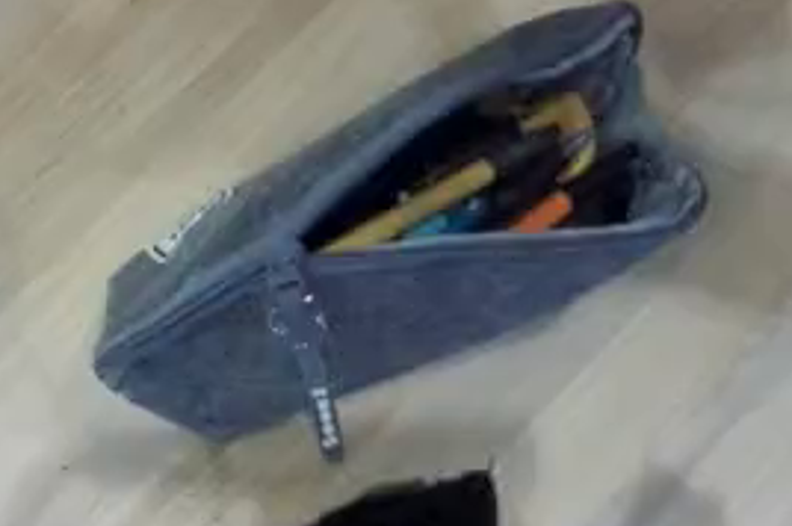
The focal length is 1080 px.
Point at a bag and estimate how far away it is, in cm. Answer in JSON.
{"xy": [255, 326], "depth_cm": 36.4}
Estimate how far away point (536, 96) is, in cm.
41.8
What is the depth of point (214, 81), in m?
0.44
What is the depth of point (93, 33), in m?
0.43
